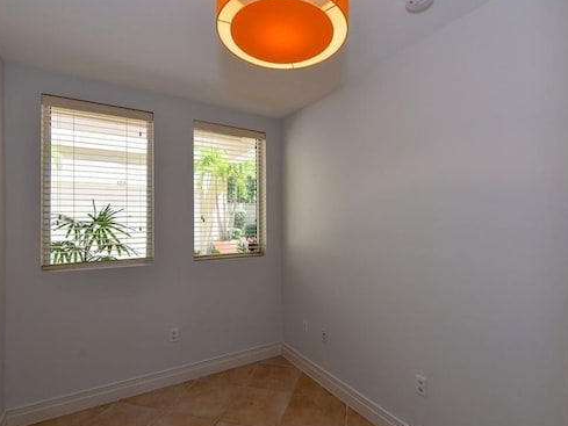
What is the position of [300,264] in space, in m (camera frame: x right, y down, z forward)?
(0.16, 0.50, 3.03)

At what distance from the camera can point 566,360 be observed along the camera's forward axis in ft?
4.30

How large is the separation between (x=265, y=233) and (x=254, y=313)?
0.82m

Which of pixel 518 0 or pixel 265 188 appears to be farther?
pixel 265 188

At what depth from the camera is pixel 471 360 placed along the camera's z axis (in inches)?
64.7

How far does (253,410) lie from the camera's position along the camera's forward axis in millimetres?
2321

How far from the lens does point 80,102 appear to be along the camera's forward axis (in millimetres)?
2378

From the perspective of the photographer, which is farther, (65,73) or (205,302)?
(205,302)

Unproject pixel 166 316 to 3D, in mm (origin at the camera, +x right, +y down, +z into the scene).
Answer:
(-1013, 895, 2682)

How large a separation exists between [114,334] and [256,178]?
188cm

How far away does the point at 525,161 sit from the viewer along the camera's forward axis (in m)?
1.44

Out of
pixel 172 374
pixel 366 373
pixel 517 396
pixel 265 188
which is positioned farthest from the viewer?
pixel 265 188

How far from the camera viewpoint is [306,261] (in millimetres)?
2952

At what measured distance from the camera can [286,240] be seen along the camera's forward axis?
128 inches

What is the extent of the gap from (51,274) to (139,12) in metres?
1.85

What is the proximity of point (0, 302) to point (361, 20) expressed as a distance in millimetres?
2810

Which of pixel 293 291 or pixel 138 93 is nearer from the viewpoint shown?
pixel 138 93

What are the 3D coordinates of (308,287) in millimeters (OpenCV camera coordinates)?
(230, 699, 2915)

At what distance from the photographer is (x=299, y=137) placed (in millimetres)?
3068

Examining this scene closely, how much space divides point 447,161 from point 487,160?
0.70 ft

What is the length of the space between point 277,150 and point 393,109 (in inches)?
57.6

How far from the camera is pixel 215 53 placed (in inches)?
81.8

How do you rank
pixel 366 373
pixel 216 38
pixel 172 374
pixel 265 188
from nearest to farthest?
pixel 216 38, pixel 366 373, pixel 172 374, pixel 265 188
